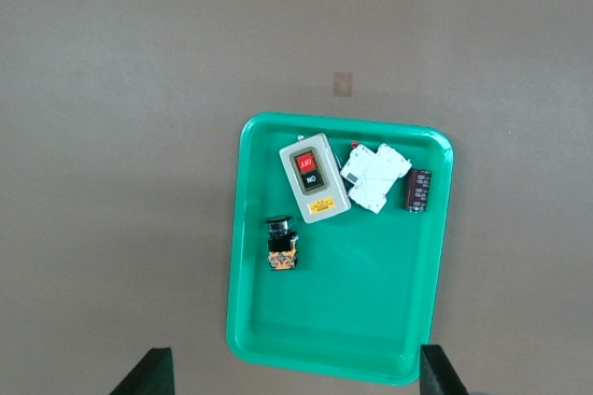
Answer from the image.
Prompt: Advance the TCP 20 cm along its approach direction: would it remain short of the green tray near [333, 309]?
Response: Yes.

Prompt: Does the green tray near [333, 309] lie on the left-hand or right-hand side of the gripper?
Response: Right.

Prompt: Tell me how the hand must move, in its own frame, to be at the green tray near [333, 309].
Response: 2.0 cm to the right, 12.4 cm down, 38.7 cm forward.

